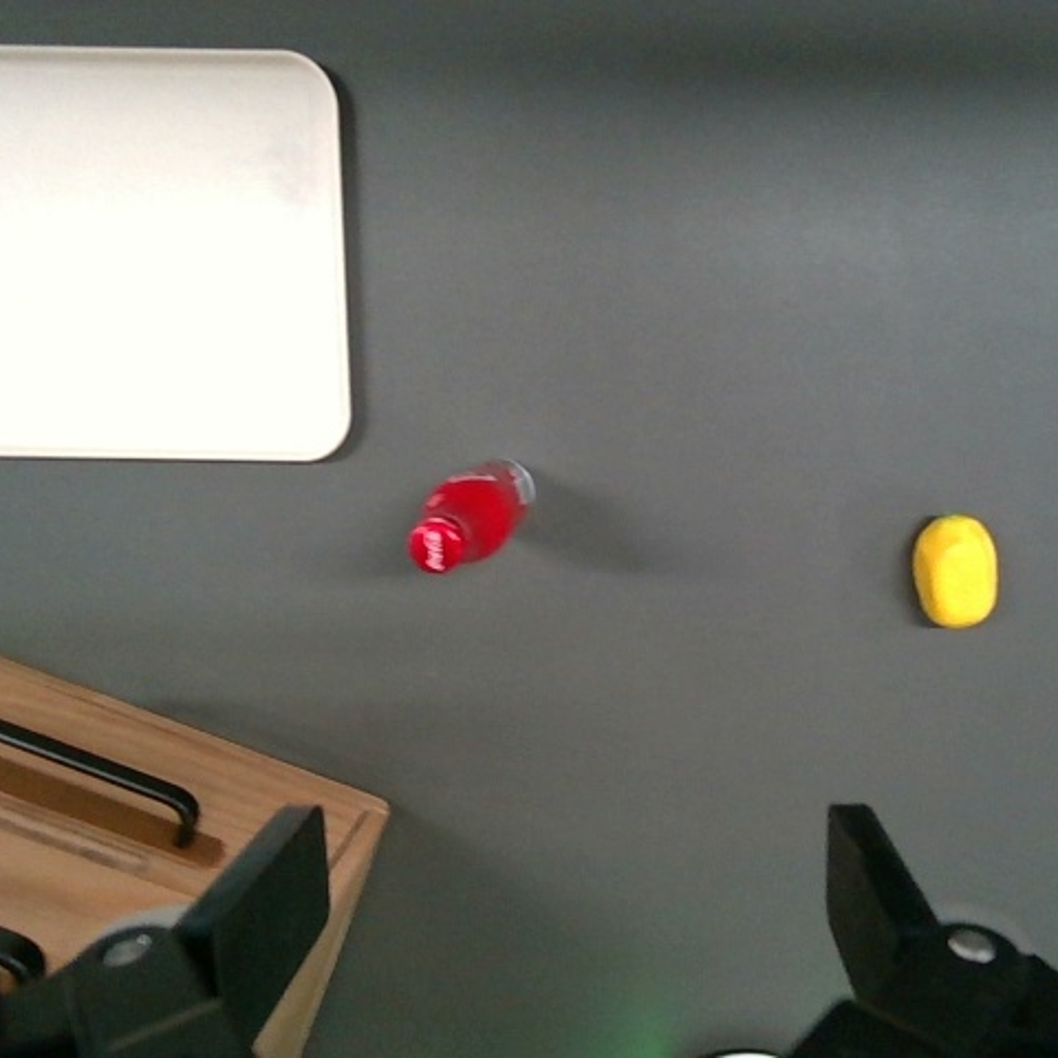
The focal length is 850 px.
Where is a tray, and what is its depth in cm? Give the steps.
Location: (128, 252)
Edges: (130, 49), (130, 459)
Span in pixels = 459 − 49 = 410 px
Physical span ≈ 27.1 cm
Distance from the camera = focal length × physical span / span in pixels = 850 × 27.1 / 410 = 56.2 cm
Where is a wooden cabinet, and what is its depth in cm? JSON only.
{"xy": [106, 847], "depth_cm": 49.2}
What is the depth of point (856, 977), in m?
0.121
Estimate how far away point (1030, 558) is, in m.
0.611
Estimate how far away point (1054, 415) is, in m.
0.592
